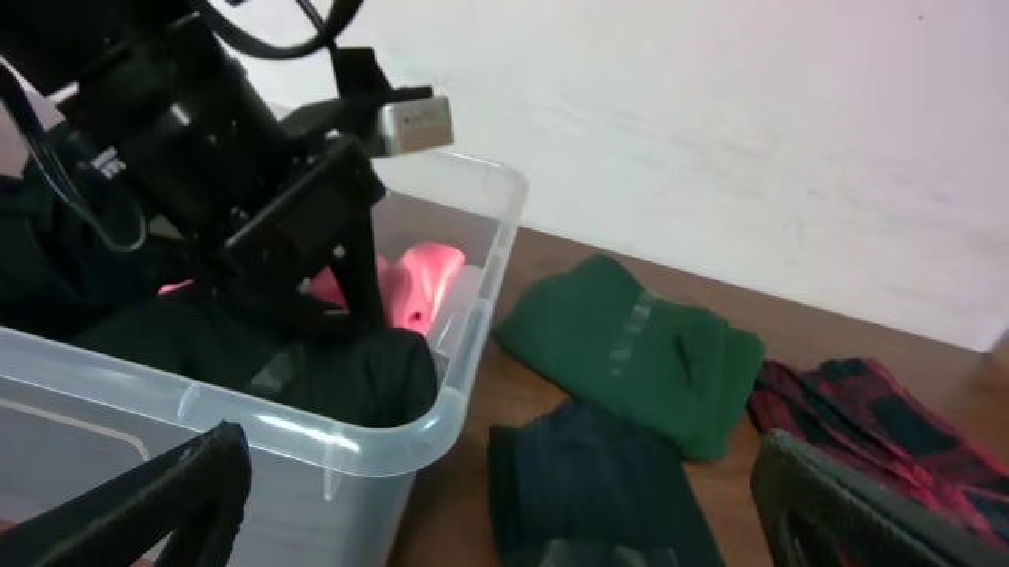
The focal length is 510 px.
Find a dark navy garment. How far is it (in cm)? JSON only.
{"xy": [607, 471], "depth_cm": 26.7}
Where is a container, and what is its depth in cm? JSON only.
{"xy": [457, 392], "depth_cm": 16.0}
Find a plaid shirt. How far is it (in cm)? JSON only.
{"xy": [883, 418], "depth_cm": 38.1}
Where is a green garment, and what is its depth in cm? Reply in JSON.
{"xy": [632, 347], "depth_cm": 36.1}
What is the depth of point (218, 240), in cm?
18.2
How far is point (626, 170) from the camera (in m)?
0.567
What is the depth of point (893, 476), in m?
0.328
